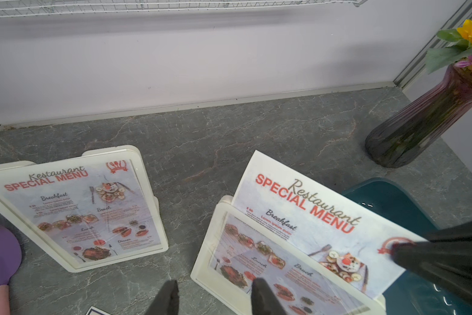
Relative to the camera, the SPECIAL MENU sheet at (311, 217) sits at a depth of 16.4 centimetres.
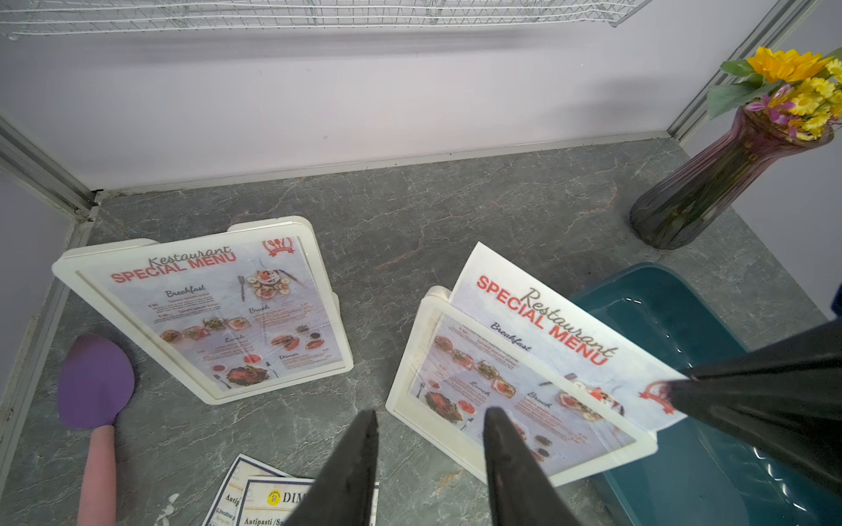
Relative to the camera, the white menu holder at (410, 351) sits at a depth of 25.4 centimetres.
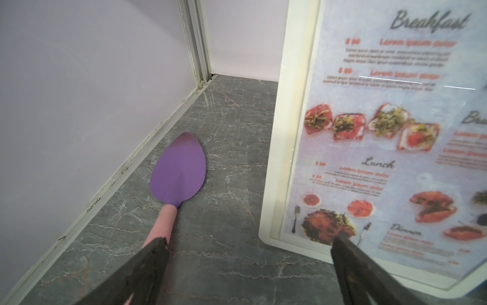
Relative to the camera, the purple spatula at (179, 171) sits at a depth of 23.2 centimetres.
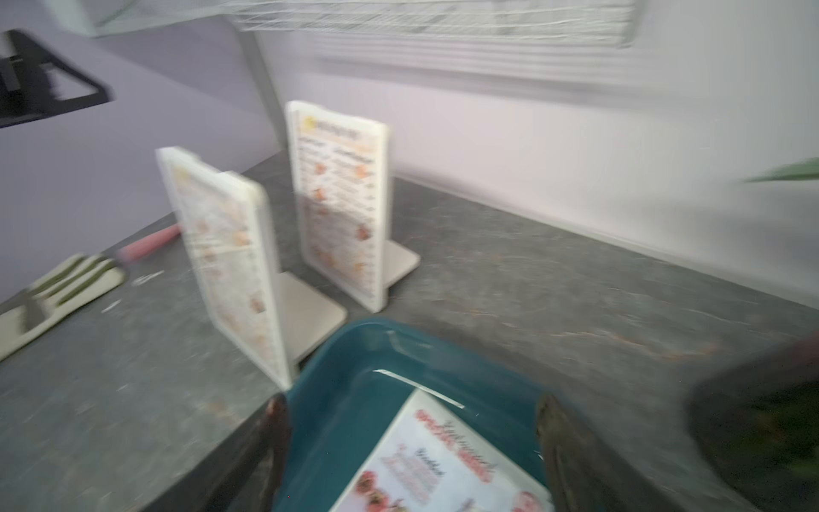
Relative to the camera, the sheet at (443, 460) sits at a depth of 26.0 centimetres.
